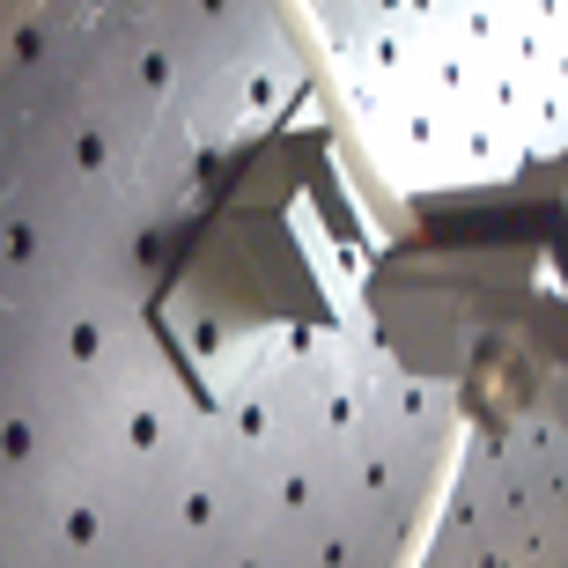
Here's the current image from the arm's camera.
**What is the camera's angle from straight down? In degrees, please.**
approximately 41°

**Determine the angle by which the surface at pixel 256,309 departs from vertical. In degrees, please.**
approximately 86°

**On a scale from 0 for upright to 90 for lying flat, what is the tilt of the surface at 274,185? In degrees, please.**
approximately 3°

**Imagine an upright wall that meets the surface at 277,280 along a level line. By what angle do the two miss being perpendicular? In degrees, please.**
approximately 88°

